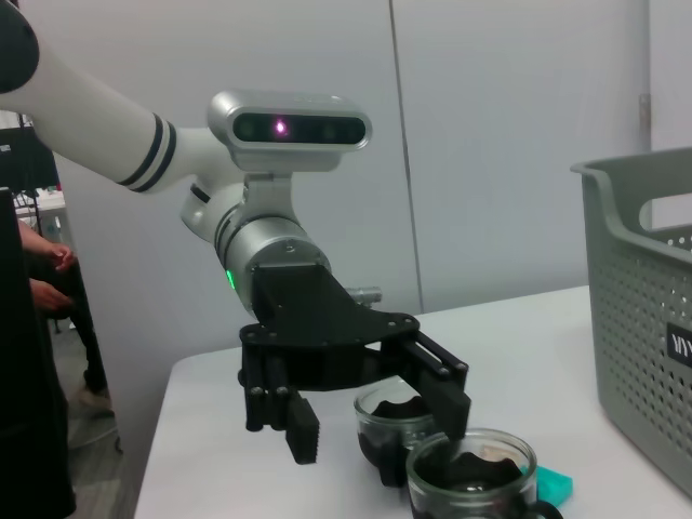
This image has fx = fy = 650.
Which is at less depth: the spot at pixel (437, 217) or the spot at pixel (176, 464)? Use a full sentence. In the depth comparison of the spot at pixel (437, 217) and the spot at pixel (176, 464), the closer one is the spot at pixel (176, 464).
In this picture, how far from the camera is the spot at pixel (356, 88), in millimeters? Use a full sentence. The range from the camera to the spot at pixel (356, 88) is 789 millimetres.
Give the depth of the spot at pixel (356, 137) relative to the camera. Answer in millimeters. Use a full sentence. The depth of the spot at pixel (356, 137) is 420 millimetres.
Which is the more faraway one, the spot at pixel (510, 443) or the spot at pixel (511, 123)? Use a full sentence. Of the spot at pixel (510, 443) and the spot at pixel (511, 123), the one farther from the camera is the spot at pixel (511, 123).
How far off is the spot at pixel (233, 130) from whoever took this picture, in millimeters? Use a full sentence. The scene depth at the spot at pixel (233, 130) is 391 millimetres.
